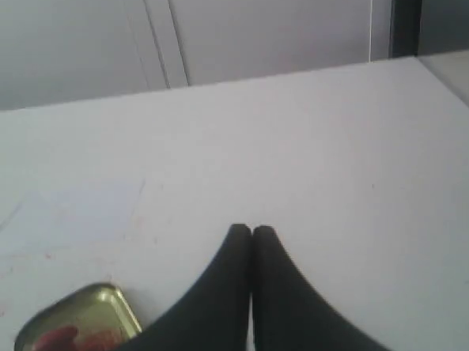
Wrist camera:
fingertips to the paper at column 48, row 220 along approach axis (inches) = 11.6
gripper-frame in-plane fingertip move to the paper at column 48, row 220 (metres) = left 0.229, then down 0.163
